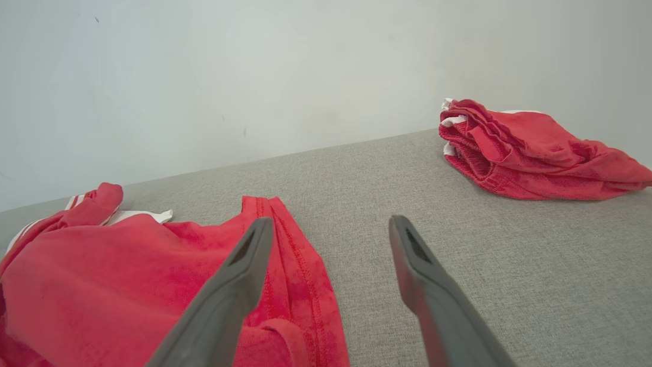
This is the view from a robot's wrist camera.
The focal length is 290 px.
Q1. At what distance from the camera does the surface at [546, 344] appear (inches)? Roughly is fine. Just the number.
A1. 6

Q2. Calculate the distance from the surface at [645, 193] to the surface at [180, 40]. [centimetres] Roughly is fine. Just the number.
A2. 68

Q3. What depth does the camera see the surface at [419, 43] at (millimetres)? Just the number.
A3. 540

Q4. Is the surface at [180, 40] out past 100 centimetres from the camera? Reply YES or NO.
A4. NO

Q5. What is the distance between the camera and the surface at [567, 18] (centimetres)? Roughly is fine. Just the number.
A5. 51

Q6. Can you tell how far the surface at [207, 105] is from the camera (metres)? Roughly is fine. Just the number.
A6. 0.59

